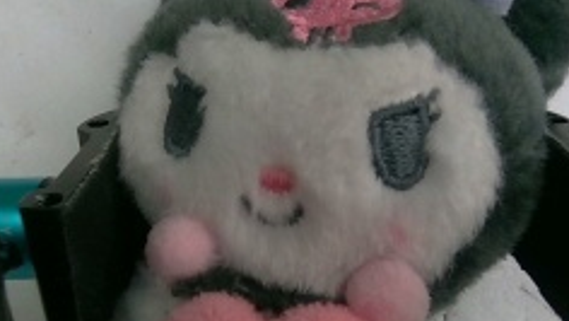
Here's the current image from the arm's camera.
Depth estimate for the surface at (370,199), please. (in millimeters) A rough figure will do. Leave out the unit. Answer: 69
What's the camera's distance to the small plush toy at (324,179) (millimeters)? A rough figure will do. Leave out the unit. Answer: 69
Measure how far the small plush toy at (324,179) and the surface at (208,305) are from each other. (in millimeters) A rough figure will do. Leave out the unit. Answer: 22
